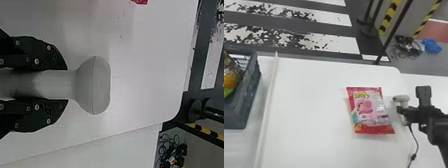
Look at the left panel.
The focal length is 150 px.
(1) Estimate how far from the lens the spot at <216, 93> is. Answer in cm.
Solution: 236.0
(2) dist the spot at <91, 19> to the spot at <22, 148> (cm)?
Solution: 20.0
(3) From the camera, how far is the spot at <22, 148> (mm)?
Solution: 203
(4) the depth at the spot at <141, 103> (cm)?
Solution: 31.4
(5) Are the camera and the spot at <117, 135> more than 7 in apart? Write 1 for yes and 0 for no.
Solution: 1
